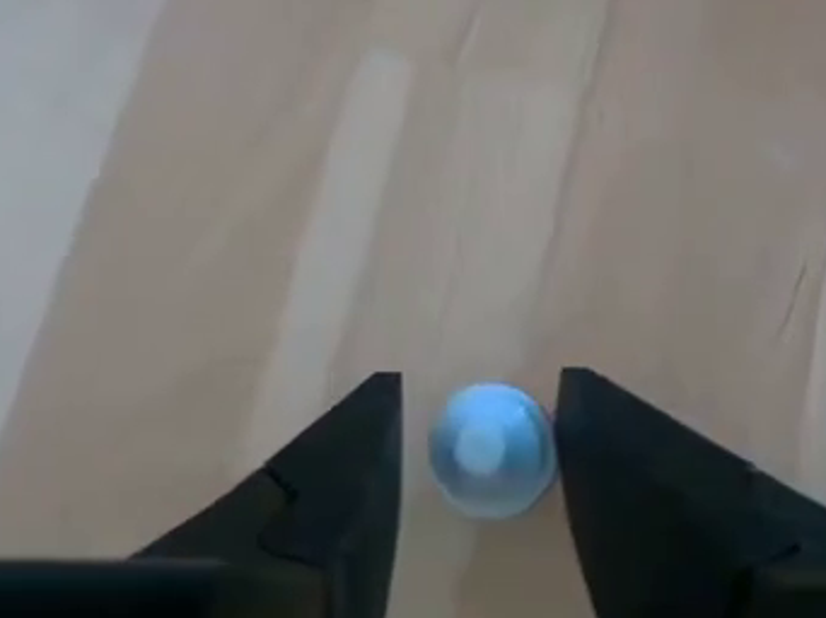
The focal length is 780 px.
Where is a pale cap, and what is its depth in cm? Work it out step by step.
Pixel: (486, 445)
Opposite edges: (492, 382), (492, 517)
Size in pixels = 517 - 382 = 135 px
Physical size ≈ 2.2 cm
Distance = focal length × physical size / size in pixels = 780 × 2.2 / 135 = 12.7 cm
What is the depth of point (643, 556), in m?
0.089
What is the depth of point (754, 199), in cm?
13.9
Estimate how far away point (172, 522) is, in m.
0.140
